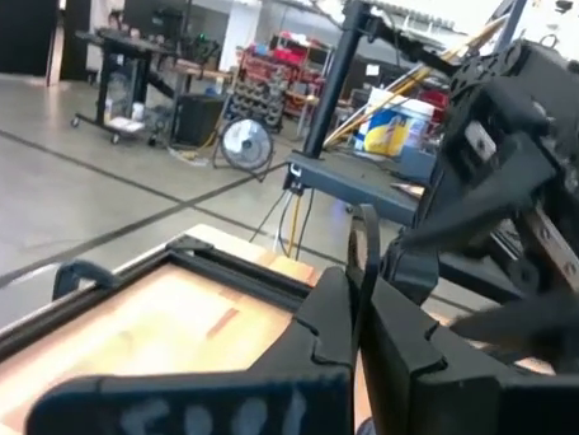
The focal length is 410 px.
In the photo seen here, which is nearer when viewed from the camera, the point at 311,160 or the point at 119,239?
the point at 311,160

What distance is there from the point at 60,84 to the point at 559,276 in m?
6.305

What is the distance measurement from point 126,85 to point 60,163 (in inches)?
48.95

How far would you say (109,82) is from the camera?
13.404 feet

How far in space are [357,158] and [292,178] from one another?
0.794 feet

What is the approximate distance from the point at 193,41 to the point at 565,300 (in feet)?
15.406

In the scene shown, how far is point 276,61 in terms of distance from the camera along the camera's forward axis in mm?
4536

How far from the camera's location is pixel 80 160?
3.451 metres

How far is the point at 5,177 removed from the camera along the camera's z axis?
2.852 m

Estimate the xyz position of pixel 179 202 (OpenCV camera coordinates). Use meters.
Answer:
(-0.819, -0.111, 3.169)

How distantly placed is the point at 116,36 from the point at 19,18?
5.177 ft

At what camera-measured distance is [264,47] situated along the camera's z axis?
474.5 centimetres

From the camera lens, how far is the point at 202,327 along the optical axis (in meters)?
0.564

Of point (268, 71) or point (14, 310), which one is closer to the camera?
point (14, 310)

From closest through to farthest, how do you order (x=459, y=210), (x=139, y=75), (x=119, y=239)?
(x=459, y=210) < (x=119, y=239) < (x=139, y=75)

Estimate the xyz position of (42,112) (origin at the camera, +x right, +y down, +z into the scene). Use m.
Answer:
(-2.517, -1.074, 4.382)

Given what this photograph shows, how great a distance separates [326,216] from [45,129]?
2.749 metres

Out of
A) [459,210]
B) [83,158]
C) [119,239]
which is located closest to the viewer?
[459,210]

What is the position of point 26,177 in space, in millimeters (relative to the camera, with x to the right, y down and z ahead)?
(-1796, -275, 2939)

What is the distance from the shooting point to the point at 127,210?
9.356ft

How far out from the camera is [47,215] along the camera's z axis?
2.537 m

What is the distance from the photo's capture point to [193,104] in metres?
4.243

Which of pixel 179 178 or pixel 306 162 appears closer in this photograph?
pixel 306 162
